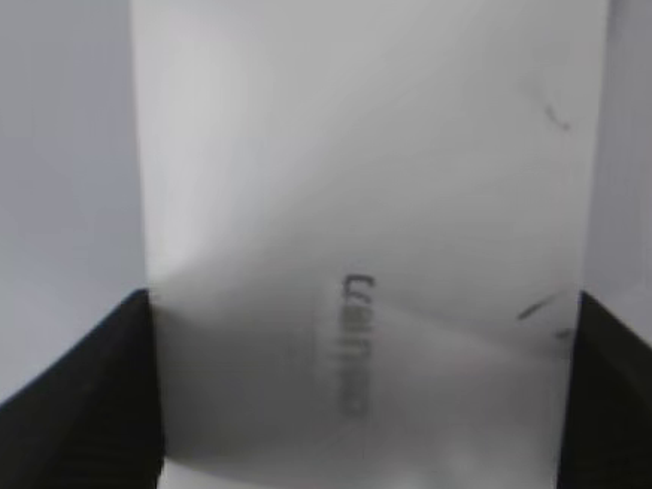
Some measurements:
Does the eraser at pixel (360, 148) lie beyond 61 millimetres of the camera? yes
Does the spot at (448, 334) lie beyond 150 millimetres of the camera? no
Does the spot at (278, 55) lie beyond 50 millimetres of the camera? yes
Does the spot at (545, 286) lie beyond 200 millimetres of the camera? no
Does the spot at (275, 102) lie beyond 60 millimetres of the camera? yes
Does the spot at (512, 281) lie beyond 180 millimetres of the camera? no
